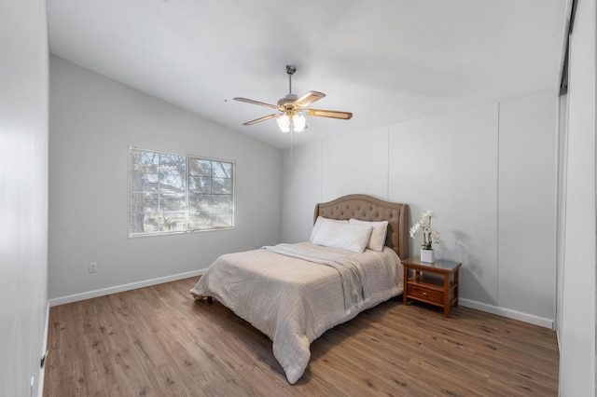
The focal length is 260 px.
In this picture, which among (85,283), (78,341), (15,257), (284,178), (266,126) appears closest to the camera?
(15,257)

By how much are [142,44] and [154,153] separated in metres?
1.59

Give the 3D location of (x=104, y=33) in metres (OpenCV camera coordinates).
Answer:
(-1.97, -1.68, 2.61)

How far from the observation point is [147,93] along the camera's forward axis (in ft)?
12.4

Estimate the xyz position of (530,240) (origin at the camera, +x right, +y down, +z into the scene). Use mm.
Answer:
(2400, 440, 2660)

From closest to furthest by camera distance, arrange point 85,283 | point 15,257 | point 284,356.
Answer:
point 15,257 → point 284,356 → point 85,283

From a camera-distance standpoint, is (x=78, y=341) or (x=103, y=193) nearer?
(x=78, y=341)

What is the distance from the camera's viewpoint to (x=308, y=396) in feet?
5.63

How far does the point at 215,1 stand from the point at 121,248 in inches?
129

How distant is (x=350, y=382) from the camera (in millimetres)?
1839

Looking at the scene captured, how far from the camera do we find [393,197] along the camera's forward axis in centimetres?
371

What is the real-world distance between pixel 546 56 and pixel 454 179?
1401 mm

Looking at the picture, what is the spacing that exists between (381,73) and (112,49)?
2.95m

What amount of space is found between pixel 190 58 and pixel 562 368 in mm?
3925

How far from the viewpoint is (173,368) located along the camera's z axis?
1.99 m

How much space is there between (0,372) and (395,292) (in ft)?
10.9

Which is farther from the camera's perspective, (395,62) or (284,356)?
(395,62)

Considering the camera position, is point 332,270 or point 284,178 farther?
point 284,178

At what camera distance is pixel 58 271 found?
10.2 ft

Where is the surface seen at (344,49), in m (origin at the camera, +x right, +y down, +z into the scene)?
(0.41, -1.33, 2.30)

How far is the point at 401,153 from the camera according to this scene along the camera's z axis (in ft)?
11.9

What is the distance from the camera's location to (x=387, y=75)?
2.60 m

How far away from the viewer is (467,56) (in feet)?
7.23
